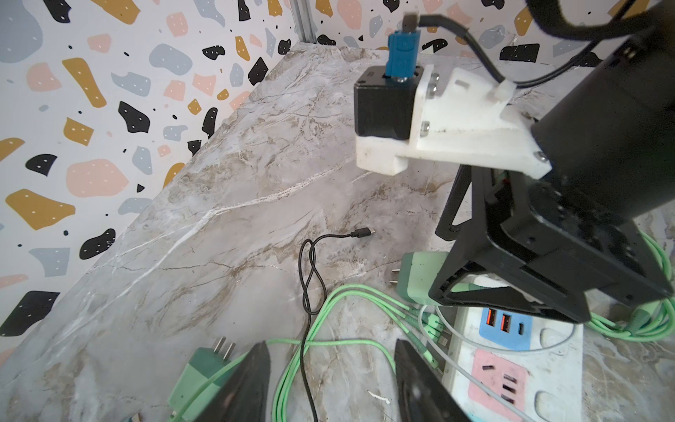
In the wrist camera image, pointing straight at the white power strip at (538, 380) requires the gripper to move down.
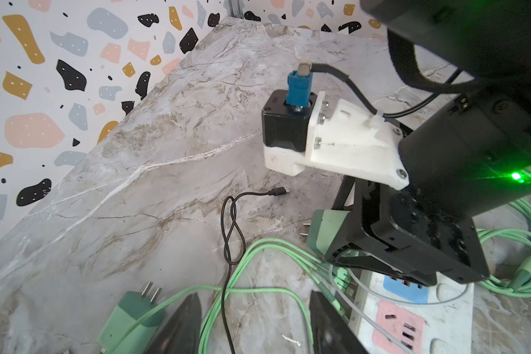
In the wrist camera image, pointing straight at the white power strip at (445, 346) requires the gripper to move down.
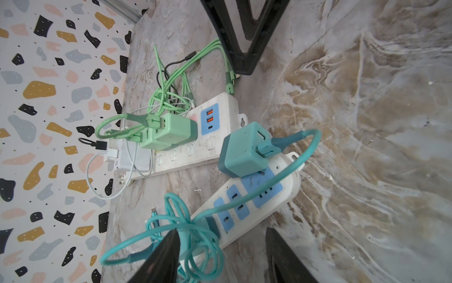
In the wrist camera image, pointing straight at the long power strip at (217, 117) requires the gripper to move up.
